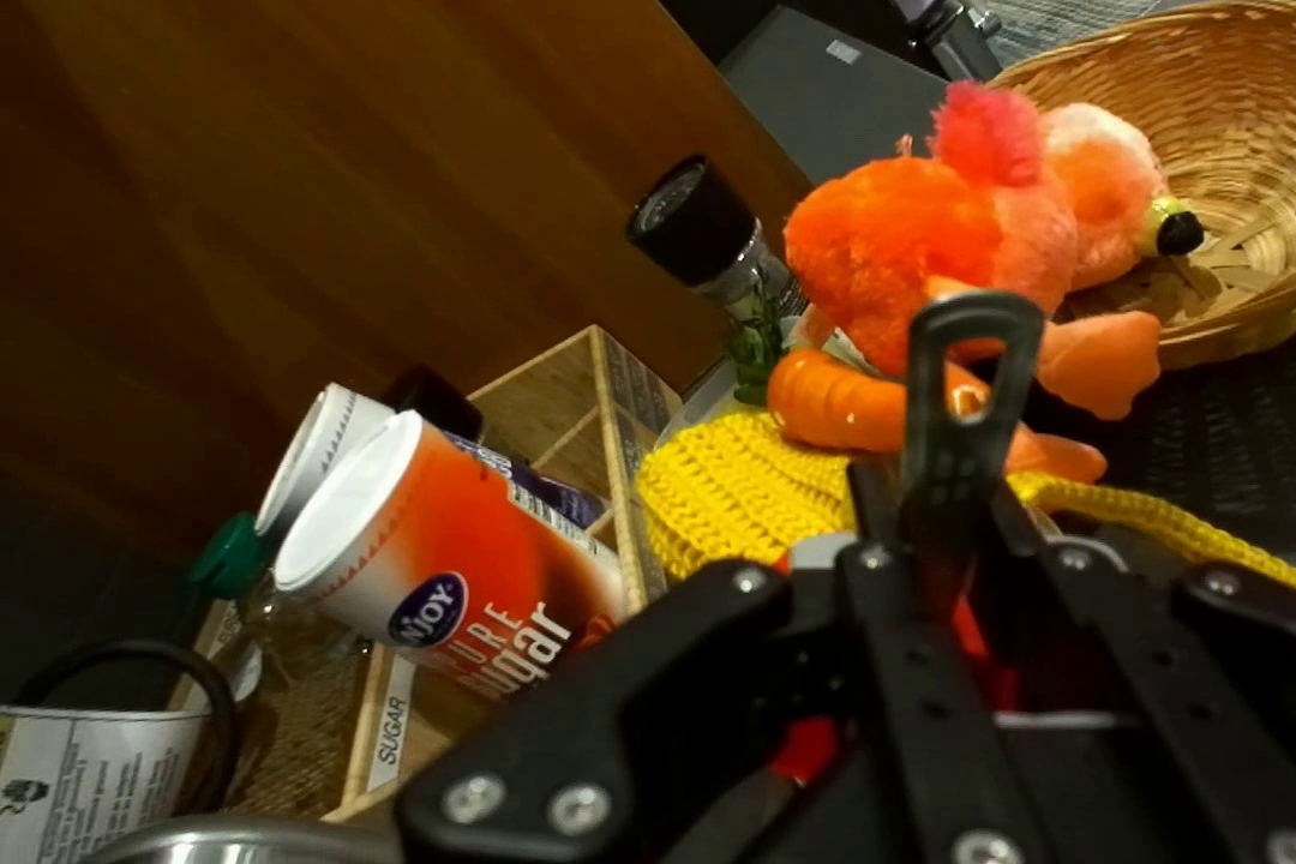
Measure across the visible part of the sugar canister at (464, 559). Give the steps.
Physical size ≈ 6.9 cm
Opposite edges: (400, 651), (514, 489)
Size in pixels = √((514 - 400)² + (651 - 489)²) = 198 px
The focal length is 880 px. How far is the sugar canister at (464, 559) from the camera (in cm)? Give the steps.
Distance from the camera = focal length × physical size / size in pixels = 880 × 6.9 / 198 = 30.7 cm
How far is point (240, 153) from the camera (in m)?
0.47
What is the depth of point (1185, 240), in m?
0.35
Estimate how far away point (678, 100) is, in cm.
51.0
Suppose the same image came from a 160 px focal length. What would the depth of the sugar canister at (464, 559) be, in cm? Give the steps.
Distance from the camera = focal length × physical size / size in pixels = 160 × 6.9 / 198 = 5.6 cm
